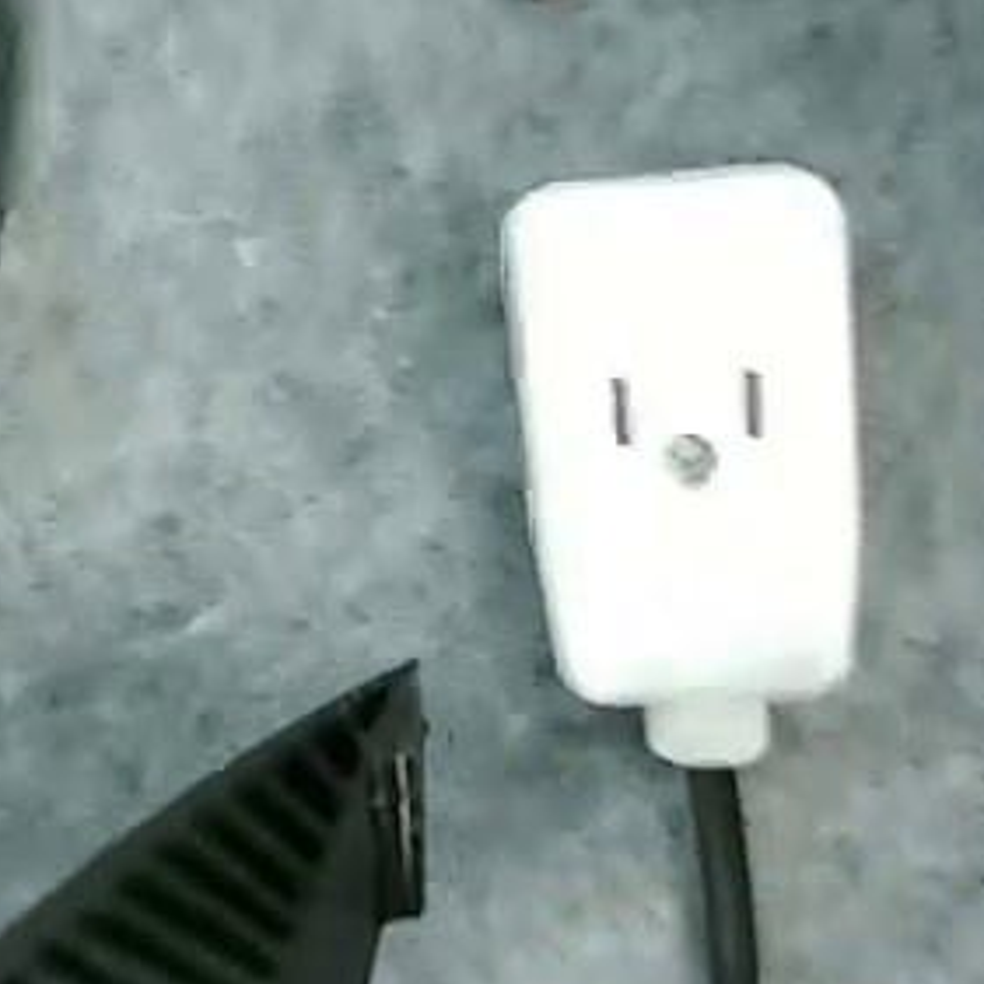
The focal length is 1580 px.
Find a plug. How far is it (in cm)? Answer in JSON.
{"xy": [681, 306], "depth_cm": 14.5}
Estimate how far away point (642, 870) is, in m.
0.171
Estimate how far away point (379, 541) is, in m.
0.172
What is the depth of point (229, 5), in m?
0.168
